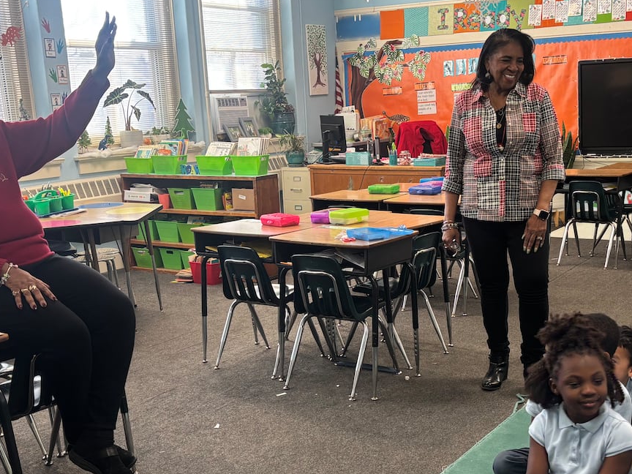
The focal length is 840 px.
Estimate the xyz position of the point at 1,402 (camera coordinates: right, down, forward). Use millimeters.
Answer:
(-991, 523, 2640)

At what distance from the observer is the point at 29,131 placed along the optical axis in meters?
3.05

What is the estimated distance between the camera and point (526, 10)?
8.94 metres

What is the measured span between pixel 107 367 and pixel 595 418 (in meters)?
1.65

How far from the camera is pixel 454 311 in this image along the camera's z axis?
566cm

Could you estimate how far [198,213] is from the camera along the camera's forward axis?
7.38 metres

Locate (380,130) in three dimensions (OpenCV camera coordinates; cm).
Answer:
(66, -107, 864)

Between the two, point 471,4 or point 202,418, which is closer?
point 202,418

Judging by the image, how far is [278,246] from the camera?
4.75 metres

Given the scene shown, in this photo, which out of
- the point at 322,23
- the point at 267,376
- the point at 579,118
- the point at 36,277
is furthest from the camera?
the point at 322,23

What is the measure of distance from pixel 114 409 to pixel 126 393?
4.88ft

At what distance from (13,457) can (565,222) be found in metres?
6.06

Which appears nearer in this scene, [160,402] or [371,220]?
[160,402]

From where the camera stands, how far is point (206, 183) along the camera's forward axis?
750 centimetres

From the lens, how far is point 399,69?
32.6 feet

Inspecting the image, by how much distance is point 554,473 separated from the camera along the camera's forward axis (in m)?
2.27

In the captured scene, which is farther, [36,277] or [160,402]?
[160,402]

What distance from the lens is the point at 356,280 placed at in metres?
4.87

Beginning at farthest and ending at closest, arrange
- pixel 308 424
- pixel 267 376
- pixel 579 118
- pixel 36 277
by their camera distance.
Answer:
pixel 579 118, pixel 267 376, pixel 308 424, pixel 36 277

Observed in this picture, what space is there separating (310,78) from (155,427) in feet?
22.8

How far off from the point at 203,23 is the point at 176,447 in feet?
21.1

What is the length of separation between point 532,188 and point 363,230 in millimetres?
977

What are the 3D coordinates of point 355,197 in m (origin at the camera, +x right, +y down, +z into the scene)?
(0.29, -0.29, 6.22)
